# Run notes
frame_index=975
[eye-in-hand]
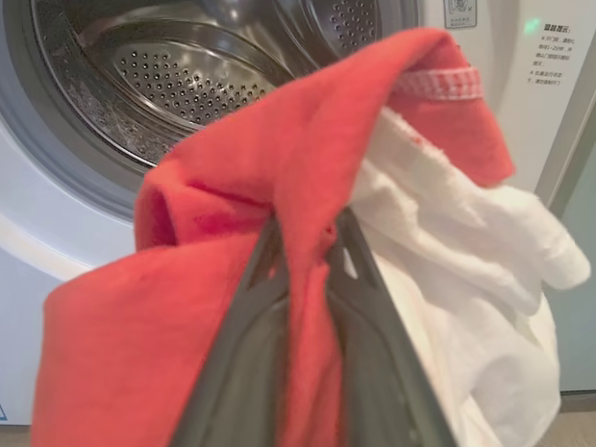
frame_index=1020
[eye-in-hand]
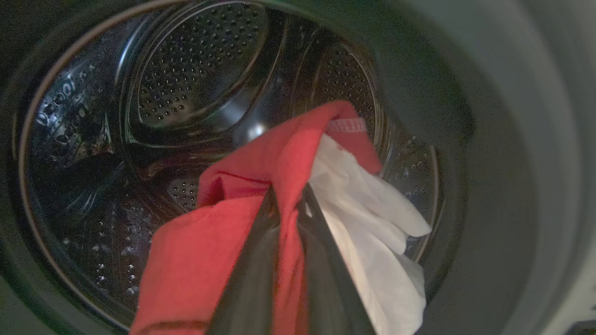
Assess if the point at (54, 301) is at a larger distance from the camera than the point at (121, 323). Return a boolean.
false
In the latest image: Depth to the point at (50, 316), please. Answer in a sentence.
The range from the camera to the point at (50, 316) is 15.5 cm.
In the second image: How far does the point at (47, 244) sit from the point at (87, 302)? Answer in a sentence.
Measured in 3D, the distance from the point at (87, 302) to the point at (47, 244) is 6.4 cm.
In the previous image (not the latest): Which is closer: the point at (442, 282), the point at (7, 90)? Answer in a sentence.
Between the point at (442, 282) and the point at (7, 90), the one that comes first in depth is the point at (442, 282).
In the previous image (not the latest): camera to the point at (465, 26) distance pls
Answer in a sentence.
The depth of the point at (465, 26) is 34.1 cm.
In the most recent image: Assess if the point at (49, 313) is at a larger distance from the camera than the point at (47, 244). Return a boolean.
false
